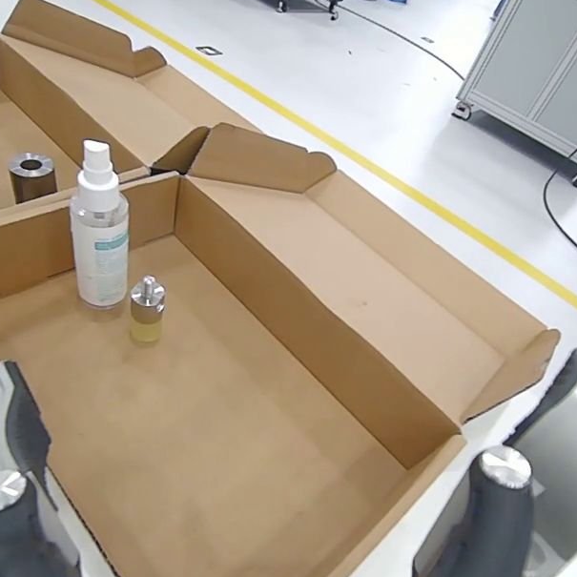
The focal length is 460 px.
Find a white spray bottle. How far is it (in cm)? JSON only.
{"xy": [96, 209], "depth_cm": 32.2}
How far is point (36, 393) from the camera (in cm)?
32.8
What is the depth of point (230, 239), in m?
0.412
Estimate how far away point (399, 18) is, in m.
4.258
